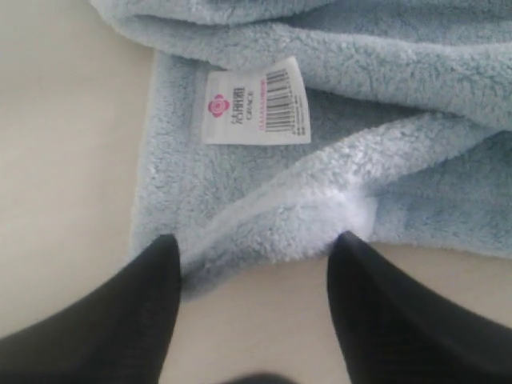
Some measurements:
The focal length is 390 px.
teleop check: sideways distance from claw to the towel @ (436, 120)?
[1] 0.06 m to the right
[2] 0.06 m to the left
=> 1
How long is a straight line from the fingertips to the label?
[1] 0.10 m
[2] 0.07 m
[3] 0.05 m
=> 2
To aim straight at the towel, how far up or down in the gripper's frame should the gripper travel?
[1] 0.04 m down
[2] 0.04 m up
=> 2
